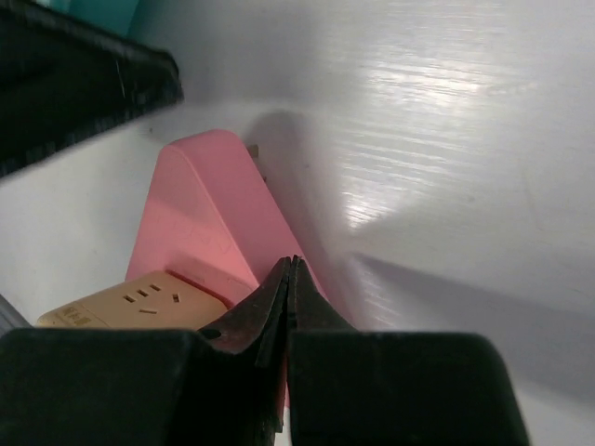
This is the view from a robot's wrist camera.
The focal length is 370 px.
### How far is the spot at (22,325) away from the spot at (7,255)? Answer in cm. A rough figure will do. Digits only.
9

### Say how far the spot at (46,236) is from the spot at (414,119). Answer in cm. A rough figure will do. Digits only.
39

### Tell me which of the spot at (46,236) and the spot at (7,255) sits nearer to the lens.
spot at (46,236)

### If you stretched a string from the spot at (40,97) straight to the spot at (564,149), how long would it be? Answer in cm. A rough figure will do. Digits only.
16

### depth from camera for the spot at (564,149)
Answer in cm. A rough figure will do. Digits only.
11

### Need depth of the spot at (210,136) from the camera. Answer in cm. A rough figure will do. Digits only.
15

